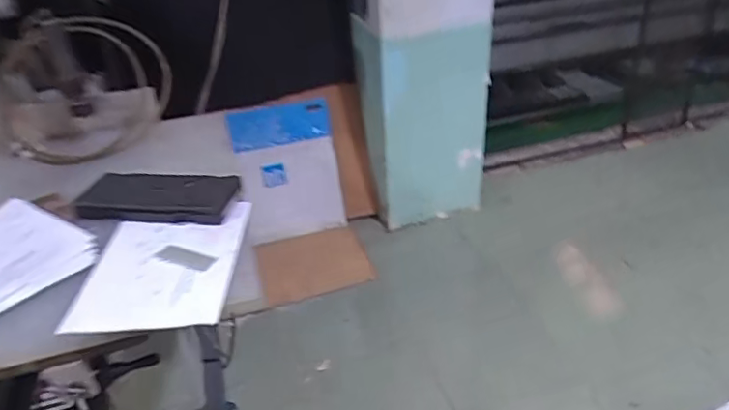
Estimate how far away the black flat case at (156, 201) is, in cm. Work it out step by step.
Endpoints: (77, 197), (231, 200)
Actual size ≈ 26.7 cm
Size in pixels = √((231 - 77)² + (200 - 197)²) = 154 px
Focal length ≈ 550 px
Depth = focal length · actual size / size in pixels = 550 · 26.7 / 154 = 95.4 cm
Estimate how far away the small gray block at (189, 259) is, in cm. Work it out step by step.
Endpoints: (159, 250), (211, 266)
Actual size ≈ 8.1 cm
Size in pixels = √((211 - 159)² + (266 - 250)²) = 54 px
Depth = focal length · actual size / size in pixels = 550 · 8.1 / 54 = 82.5 cm
